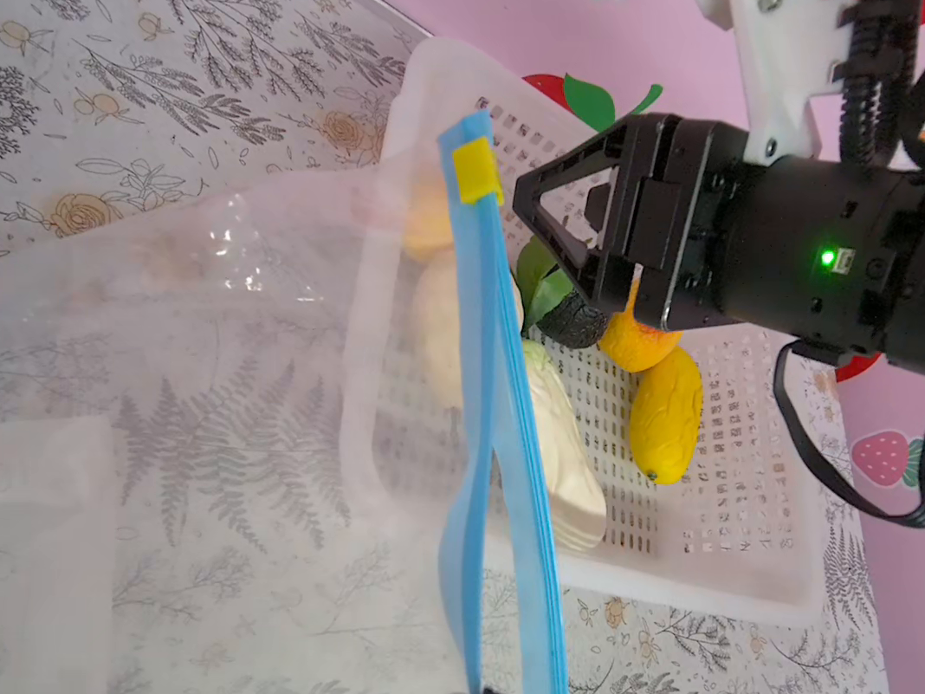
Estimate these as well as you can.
**Which side edge of the image, left or right, would the yellow lemon at (667, 409) reach if pushed sideways along the longest route out?**
Left

**With the camera held level facing south, which way from centre lies the white perforated basket at (707, 543), east or west?**
West

